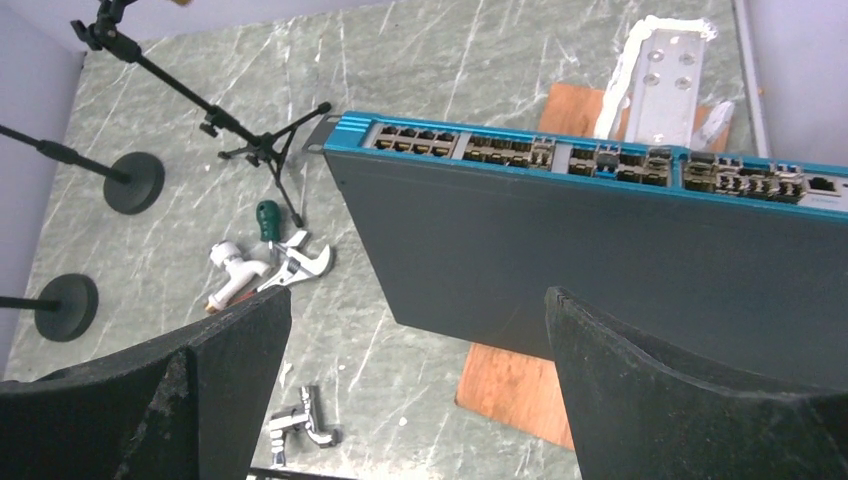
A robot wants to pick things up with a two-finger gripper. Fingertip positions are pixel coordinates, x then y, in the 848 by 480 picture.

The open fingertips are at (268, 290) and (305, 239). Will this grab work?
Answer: No

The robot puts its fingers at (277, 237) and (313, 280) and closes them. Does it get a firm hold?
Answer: No

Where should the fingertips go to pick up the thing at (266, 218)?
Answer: [[276, 284], [313, 232]]

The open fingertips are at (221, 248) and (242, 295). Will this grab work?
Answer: Yes

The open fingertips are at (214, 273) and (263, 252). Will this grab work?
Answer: Yes

